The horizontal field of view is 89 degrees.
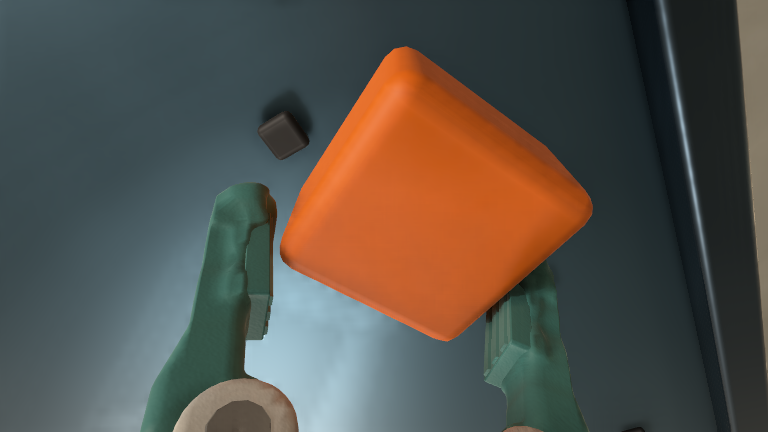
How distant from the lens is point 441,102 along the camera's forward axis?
0.251 ft

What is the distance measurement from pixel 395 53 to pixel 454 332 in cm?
7.4

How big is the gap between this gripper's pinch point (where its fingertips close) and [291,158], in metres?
0.08

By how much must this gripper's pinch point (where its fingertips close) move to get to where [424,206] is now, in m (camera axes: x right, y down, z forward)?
(0.008, -0.011, -0.036)

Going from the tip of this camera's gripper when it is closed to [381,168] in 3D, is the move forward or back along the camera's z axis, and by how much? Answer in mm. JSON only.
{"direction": "back", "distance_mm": 41}

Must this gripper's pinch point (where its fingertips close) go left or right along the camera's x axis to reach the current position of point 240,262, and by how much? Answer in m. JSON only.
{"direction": "left", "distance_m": 0.033}

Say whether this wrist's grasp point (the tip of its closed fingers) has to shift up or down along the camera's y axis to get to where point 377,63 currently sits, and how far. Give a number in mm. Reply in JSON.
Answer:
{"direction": "up", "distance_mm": 71}

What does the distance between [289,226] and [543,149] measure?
0.224 feet

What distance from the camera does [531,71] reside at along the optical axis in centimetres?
16.3

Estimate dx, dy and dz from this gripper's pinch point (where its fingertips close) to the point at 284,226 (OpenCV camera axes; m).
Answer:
(-0.053, -0.003, 0.081)

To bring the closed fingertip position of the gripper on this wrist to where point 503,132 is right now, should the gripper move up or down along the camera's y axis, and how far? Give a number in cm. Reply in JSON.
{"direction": "up", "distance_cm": 2.6}

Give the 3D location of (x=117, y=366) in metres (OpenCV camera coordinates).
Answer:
(-0.179, 0.101, 0.264)

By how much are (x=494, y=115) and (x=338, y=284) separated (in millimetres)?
56

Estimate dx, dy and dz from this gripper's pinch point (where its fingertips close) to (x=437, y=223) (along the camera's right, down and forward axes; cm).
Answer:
(1.1, -0.7, -3.3)

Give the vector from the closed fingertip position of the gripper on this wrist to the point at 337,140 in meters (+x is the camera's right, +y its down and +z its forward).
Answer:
(-0.013, -0.028, -0.023)

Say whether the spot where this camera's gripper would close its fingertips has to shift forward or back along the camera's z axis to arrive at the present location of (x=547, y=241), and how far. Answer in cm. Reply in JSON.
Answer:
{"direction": "back", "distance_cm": 3.1}

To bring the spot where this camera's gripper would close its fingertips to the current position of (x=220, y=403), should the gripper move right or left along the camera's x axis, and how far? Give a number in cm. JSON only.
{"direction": "left", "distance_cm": 2.6}

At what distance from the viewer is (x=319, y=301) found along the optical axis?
23.2cm

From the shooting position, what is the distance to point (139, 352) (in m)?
0.26

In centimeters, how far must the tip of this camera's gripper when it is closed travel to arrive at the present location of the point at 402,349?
15.4
